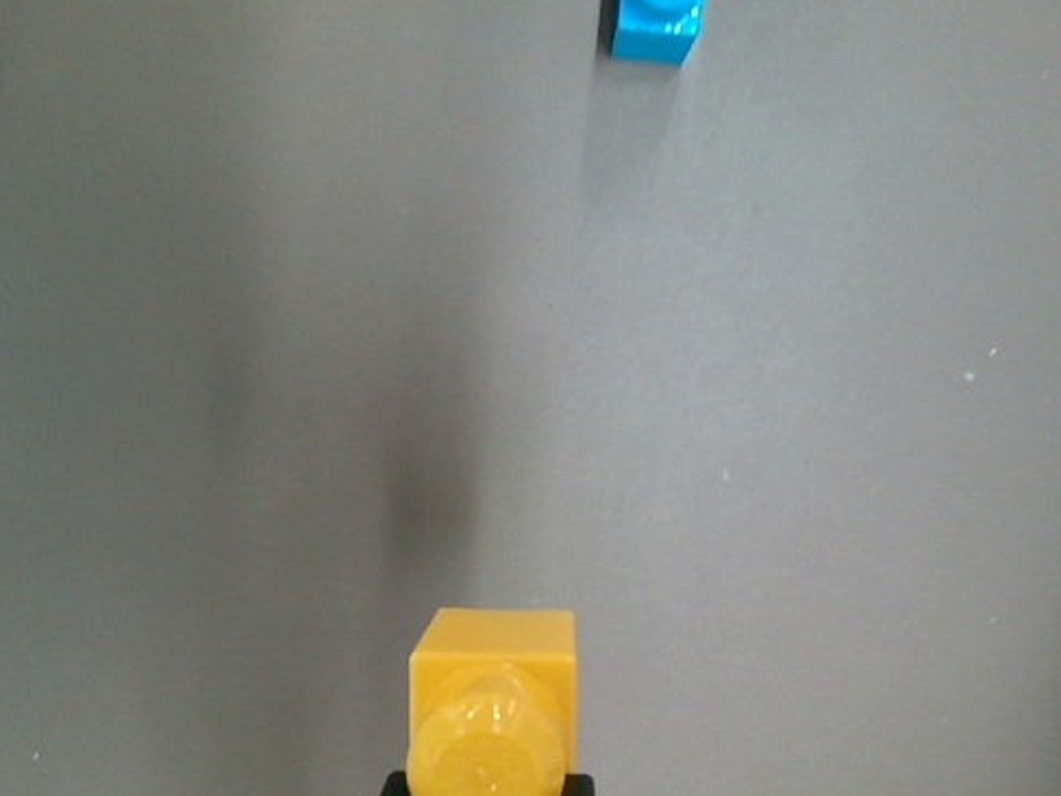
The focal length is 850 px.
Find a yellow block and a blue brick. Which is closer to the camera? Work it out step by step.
Yellow block: at (494, 705), depth ≈ 13.8 cm
Blue brick: at (657, 11), depth ≈ 30.8 cm
Comparison: 13.8 < 30.8
Closer to the camera: yellow block
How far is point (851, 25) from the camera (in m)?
0.348
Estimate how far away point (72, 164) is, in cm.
36.1
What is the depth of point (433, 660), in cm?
15.2
